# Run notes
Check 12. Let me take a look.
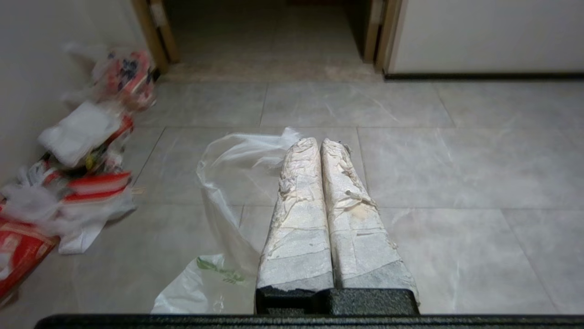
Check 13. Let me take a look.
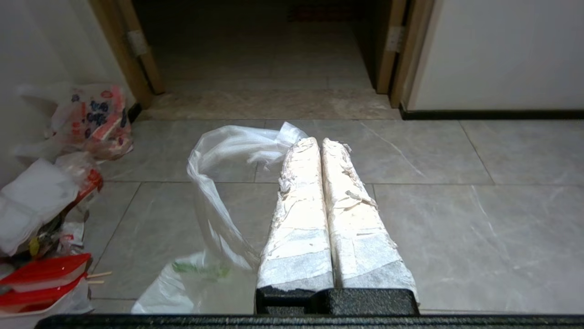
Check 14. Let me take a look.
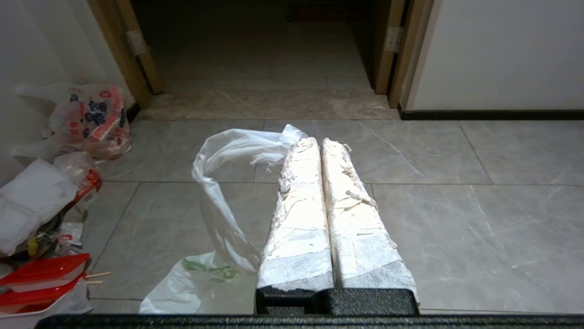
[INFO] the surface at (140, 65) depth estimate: 1.33 m.
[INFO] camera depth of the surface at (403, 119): 1.25 m.
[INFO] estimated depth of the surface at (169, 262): 0.83 m.
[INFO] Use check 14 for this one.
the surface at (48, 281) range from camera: 0.72 m.
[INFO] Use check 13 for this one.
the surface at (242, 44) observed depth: 1.88 m.
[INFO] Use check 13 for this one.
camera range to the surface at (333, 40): 1.86 m.
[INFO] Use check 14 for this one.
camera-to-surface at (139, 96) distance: 1.35 m.
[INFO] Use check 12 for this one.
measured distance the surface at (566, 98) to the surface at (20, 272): 2.13 m.
